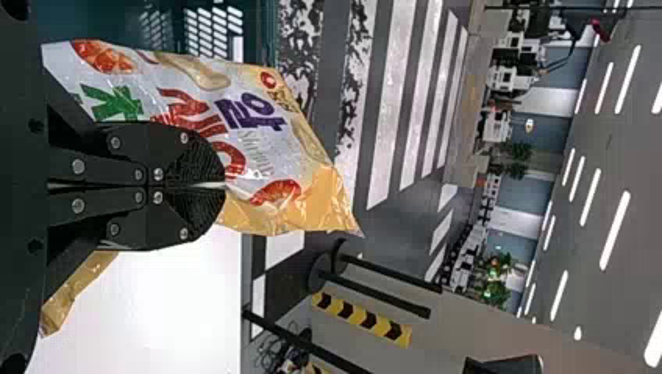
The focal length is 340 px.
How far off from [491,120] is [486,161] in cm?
115.0

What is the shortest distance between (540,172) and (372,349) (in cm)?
1272.5

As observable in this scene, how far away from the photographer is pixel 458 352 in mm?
2232

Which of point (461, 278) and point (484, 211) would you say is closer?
point (461, 278)

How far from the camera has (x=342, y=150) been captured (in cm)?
257.5

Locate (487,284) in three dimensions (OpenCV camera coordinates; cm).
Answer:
(439.6, 278.6, 945.4)

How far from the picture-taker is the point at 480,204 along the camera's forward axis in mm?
13595

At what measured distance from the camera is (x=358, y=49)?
2.435 m

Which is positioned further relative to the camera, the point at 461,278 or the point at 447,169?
the point at 461,278

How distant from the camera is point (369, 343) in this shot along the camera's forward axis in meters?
2.496

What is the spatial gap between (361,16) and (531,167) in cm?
1271.3

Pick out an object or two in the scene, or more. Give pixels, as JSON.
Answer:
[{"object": "white-and-yellow snack bag", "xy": [274, 156]}]

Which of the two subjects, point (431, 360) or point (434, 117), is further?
point (434, 117)

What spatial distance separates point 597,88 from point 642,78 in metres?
4.184

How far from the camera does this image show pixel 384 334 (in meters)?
2.338

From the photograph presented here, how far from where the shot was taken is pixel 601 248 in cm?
546.2

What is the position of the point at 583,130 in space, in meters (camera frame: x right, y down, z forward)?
(7.264, -1.602, 9.673)

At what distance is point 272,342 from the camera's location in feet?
7.482
